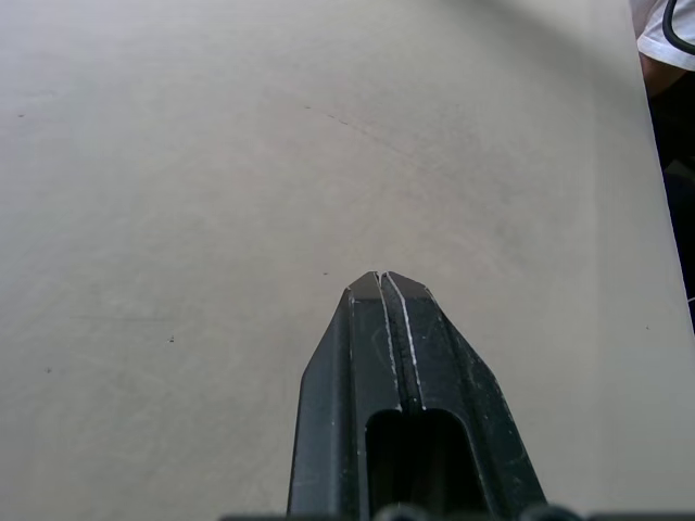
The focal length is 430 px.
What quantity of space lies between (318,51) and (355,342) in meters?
0.20

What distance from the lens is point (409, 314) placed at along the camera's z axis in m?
0.07

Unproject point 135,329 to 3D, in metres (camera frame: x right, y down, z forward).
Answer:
(-0.057, 0.019, 0.115)

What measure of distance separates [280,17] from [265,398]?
0.694 feet

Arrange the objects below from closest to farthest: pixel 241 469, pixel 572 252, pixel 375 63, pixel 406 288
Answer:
1. pixel 406 288
2. pixel 241 469
3. pixel 572 252
4. pixel 375 63

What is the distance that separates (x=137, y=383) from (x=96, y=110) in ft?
0.36

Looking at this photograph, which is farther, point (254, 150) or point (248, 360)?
point (254, 150)

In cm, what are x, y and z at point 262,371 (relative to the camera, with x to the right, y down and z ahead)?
(-2.4, 3.1, 11.7)

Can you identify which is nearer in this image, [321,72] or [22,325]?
[22,325]

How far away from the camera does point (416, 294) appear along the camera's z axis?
0.08 meters

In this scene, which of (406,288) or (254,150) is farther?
(254,150)

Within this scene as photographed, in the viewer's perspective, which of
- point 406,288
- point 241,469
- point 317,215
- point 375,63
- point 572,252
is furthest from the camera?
point 375,63

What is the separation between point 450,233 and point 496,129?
3.75 inches

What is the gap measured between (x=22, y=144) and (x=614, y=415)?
0.719 feet

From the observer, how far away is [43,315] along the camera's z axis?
11.0cm

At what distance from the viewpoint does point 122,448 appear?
9.8 cm

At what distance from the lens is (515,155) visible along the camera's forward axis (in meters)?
0.22

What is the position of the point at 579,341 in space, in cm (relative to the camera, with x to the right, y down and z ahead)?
(8.7, 3.1, 16.1)

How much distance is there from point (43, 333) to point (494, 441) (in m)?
0.11

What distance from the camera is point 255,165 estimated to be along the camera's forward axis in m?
0.16

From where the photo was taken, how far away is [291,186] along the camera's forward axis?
162 mm

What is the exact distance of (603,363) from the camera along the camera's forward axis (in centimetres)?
15.8

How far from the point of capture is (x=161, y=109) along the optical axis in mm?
167
